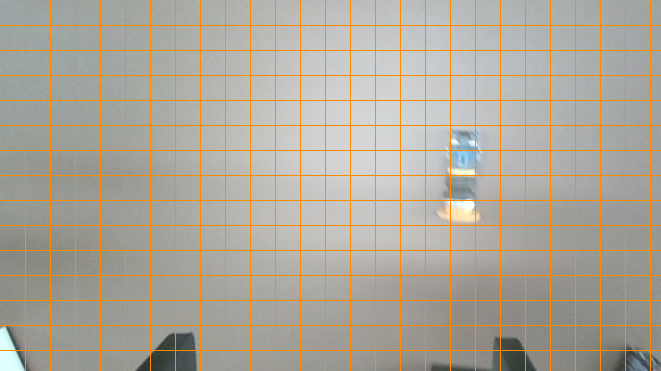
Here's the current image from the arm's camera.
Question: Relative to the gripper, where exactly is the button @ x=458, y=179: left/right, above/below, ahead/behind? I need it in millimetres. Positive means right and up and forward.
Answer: [80, 15, 282]

